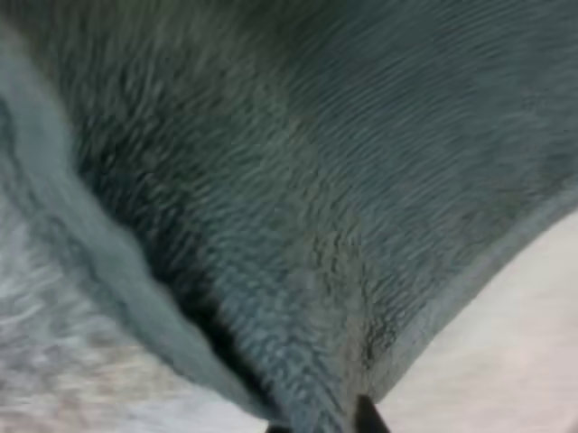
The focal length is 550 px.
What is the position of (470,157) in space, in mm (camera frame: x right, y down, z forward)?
(44, -18, 144)

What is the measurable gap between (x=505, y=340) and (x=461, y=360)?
0.085 feet

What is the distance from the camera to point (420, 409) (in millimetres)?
202

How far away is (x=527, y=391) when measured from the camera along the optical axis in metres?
0.24

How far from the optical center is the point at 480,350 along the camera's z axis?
0.703ft

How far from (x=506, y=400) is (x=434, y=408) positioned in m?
0.04

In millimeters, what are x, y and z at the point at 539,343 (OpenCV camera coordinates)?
(103, 50, 237)

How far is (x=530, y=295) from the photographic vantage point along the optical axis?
0.739 ft

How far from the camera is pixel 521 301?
0.22m

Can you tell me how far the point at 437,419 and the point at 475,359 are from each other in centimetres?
2.7

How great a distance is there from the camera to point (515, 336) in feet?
0.74

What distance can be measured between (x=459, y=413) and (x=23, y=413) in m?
0.16

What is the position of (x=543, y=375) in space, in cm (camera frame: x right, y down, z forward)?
(10.8, 6.6, 24.5)

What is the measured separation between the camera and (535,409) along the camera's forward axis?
247 mm

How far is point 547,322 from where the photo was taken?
237 mm

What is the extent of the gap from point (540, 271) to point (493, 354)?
0.127 feet

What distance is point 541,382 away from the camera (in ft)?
0.80

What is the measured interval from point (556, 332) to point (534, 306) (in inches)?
1.01
